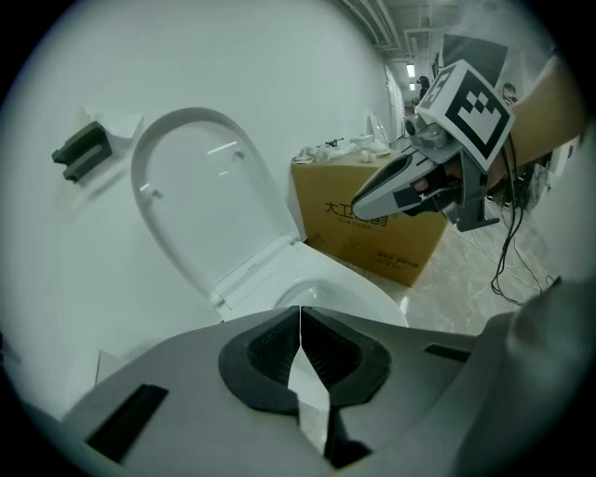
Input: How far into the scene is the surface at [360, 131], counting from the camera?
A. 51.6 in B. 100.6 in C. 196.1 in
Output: A
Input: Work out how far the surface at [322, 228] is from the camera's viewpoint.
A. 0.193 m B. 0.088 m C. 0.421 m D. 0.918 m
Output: D
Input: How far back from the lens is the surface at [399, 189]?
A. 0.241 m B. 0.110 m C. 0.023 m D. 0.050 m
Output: B
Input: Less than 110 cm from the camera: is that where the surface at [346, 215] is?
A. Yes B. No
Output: A
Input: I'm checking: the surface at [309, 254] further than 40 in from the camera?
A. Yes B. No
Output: B
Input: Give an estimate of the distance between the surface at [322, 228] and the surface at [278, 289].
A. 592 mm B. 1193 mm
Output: A
